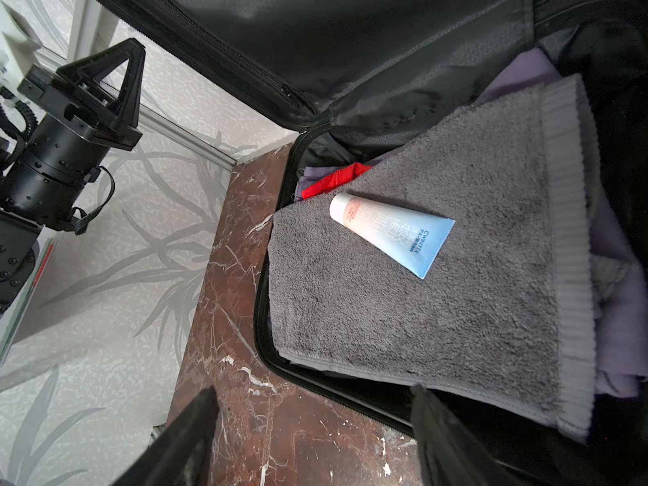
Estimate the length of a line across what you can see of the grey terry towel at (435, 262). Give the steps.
Physical size: about 29.3 cm
Endpoints: (270, 268), (589, 257)
Size in the image = sqrt((589 - 270)^2 + (268 - 257)^2) = 319 px
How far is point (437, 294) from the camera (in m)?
0.220
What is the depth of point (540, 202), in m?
0.188
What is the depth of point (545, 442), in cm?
18.2
